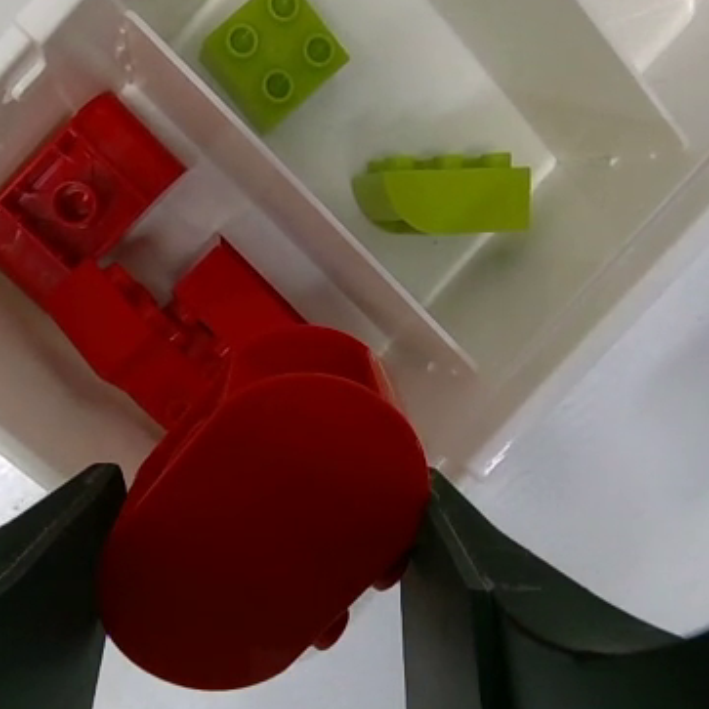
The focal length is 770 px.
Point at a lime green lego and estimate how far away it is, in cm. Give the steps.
Position in the image: (272, 51)
Opposite edges: (236, 10), (309, 95)
Size in the image = √((309 − 236)² + (95 − 10)²) = 112 px
Physical size ≈ 3.1 cm
Distance = focal length × physical size ÷ size in the image = 770 × 3.1 ÷ 112 = 21.3 cm
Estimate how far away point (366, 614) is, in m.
0.292
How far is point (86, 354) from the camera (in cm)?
21.2
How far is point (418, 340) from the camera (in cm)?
22.5
